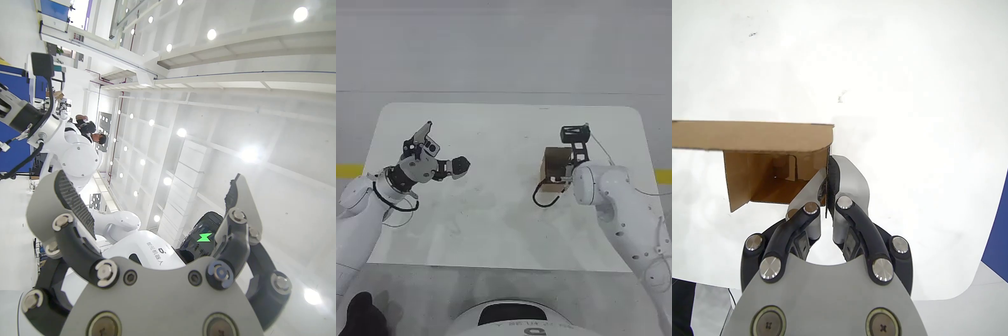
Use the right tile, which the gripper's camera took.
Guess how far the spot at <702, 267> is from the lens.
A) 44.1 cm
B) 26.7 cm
B
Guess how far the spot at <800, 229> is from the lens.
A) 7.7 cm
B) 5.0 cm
A
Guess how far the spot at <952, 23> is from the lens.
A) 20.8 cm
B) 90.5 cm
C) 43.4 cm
A
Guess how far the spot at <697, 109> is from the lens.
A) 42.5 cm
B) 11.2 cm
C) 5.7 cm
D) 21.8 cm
D
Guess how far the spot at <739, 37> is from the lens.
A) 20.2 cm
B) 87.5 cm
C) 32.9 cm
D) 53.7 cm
A
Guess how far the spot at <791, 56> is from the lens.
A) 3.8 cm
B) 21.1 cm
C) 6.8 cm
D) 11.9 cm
B
